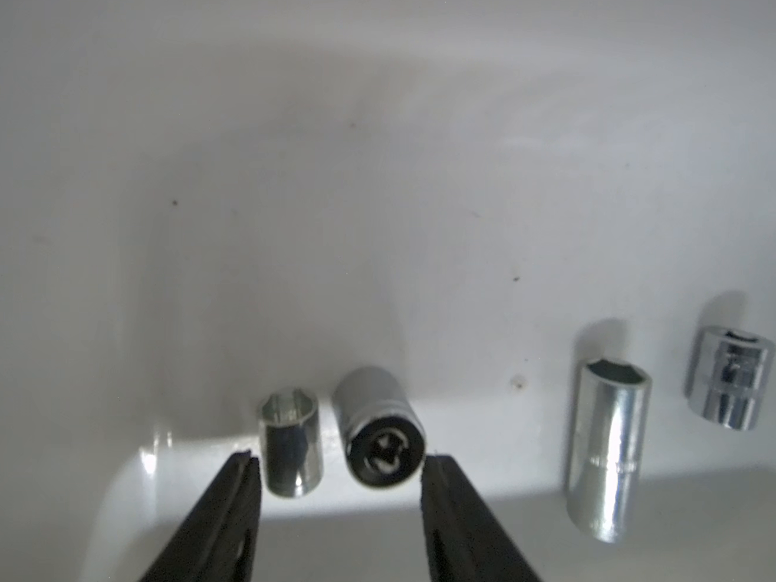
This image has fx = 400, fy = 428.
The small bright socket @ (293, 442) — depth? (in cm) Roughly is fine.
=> It's roughly 9 centimeters from the lens.
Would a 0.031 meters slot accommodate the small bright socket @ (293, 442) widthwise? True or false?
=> true
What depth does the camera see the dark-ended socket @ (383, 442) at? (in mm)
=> It's about 92 millimeters away.
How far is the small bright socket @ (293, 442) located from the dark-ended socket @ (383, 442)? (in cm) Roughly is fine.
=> Close to 2 centimeters.
